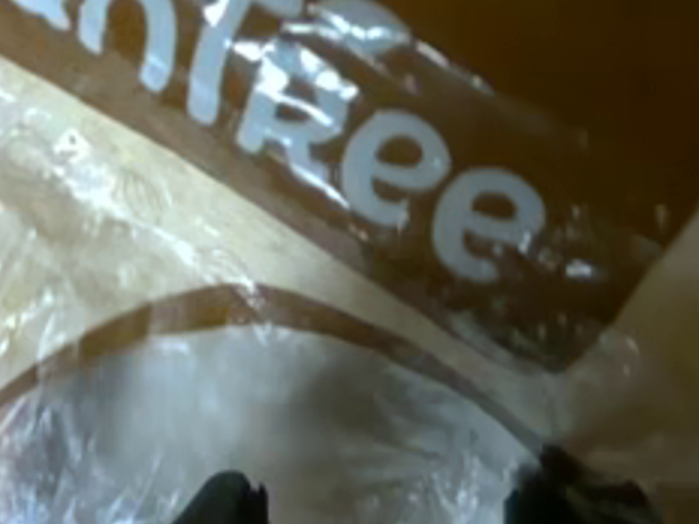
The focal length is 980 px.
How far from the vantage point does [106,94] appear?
10.2cm

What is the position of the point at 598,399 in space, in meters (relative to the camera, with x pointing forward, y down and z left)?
(0.090, 0.013, -0.023)

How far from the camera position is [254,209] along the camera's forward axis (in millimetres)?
98

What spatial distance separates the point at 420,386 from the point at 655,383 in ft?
0.07

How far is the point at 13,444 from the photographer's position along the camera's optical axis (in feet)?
0.37

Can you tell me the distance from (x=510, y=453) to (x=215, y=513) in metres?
0.03

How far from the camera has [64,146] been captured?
10.6 cm

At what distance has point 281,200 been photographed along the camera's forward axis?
9.6 centimetres

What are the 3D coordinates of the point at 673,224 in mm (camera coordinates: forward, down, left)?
(84, -3, -29)

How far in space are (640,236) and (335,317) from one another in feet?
0.10

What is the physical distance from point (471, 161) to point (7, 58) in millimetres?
54

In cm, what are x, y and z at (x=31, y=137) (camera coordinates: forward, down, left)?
(10.7, -1.4, 3.4)

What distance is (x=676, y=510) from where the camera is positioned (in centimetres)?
9.0

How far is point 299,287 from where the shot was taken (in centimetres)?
9.7

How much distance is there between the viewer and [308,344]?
0.323 feet

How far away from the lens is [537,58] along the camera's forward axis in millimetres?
83
